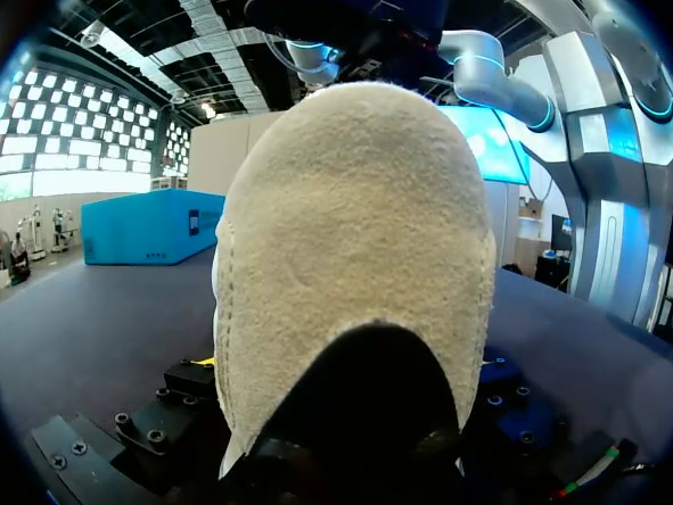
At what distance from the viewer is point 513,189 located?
2228 mm

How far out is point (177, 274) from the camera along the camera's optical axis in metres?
0.32

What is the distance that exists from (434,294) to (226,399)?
66 mm

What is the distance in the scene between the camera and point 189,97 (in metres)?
4.21

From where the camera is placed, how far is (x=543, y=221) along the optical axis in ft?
7.13

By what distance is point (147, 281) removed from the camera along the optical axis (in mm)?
278

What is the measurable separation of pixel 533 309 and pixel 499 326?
8.4cm

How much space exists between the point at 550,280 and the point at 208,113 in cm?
763.3

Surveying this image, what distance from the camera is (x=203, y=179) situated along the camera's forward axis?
2271mm

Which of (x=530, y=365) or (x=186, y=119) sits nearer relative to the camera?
(x=530, y=365)

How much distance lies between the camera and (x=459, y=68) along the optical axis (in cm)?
35.8

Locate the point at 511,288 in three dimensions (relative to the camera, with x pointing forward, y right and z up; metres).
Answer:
(0.291, 0.265, -0.053)

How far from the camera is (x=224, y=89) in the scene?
4431 mm

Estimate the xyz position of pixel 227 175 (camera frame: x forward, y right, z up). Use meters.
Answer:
(2.259, -1.149, 0.810)

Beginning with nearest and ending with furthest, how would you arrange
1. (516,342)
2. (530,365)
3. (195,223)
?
(530,365) < (516,342) < (195,223)

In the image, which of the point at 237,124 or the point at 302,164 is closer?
the point at 302,164

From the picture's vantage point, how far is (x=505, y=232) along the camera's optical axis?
226.8cm

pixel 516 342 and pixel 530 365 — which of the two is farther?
pixel 516 342

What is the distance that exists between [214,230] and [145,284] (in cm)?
35.6

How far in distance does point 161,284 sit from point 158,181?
4325 mm

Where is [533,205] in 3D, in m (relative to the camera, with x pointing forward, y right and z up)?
(2.250, 2.476, 0.623)

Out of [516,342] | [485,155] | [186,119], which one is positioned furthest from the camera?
[186,119]

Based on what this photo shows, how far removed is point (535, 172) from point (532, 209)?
49.6 cm
